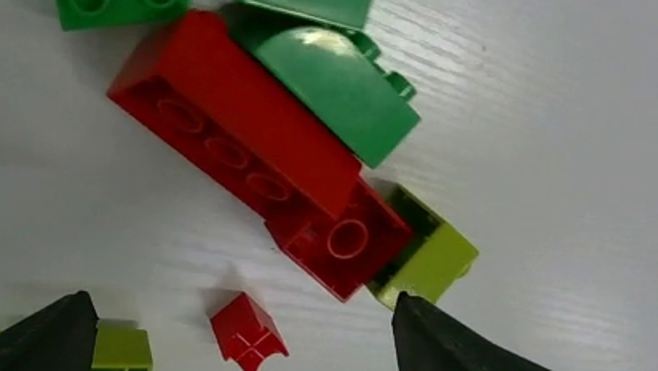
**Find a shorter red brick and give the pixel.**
342,235

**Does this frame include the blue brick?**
No.

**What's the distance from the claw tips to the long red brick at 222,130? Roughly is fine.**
5 cm.

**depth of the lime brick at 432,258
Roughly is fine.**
19 cm.

